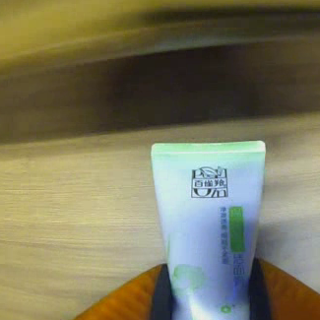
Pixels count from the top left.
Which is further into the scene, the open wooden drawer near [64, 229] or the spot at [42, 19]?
the open wooden drawer near [64, 229]

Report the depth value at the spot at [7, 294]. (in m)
0.209 meters

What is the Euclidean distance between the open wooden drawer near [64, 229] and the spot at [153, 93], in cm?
13.3 centimeters

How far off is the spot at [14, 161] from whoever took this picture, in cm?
25.0 centimeters

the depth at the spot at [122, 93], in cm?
24.9 centimeters

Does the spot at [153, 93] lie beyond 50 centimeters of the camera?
no

